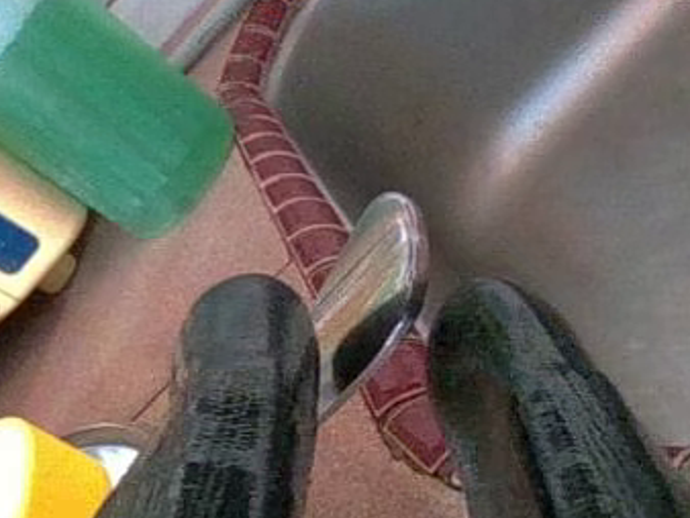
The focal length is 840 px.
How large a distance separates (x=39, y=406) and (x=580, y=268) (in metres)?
0.225

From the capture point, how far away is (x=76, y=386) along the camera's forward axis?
27.2cm

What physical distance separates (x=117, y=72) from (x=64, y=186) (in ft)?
0.152

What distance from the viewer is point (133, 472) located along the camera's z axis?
0.070 metres

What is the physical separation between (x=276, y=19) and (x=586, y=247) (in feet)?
0.557

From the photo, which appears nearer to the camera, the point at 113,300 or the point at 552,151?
the point at 113,300

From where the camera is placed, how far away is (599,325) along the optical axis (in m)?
0.328

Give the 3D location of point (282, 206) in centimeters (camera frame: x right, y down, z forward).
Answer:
(-1.9, -1.5, 24.8)

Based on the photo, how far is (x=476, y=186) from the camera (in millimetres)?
388

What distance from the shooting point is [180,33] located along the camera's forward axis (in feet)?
1.413

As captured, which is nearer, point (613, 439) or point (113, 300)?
point (613, 439)

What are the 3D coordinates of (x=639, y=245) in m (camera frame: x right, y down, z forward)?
(0.124, -0.005, 0.345)

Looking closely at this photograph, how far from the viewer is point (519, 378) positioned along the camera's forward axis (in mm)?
77

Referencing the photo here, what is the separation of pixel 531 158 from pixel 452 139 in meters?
0.042

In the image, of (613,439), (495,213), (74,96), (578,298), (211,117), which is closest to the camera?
(613,439)

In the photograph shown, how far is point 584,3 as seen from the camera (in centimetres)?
39.9

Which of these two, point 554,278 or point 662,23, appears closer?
point 554,278

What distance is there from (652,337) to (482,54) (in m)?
0.159

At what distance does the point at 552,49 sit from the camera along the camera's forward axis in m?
0.402

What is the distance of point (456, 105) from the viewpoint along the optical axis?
39.0 centimetres

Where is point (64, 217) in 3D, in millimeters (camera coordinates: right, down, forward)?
(-102, -15, 294)

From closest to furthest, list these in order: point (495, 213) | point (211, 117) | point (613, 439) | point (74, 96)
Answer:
point (613, 439) < point (74, 96) < point (211, 117) < point (495, 213)

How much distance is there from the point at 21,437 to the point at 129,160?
158mm
